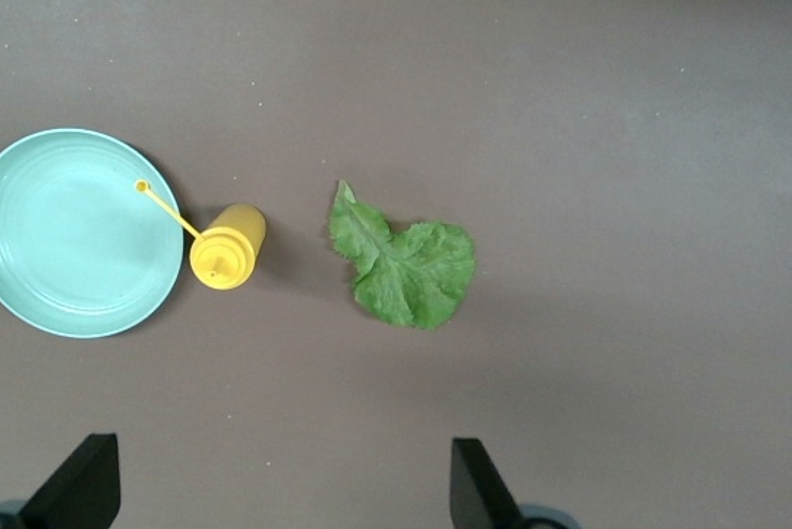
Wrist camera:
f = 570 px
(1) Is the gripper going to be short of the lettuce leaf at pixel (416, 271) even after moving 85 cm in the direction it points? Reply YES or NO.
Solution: NO
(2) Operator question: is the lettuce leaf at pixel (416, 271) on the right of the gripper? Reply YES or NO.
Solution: YES
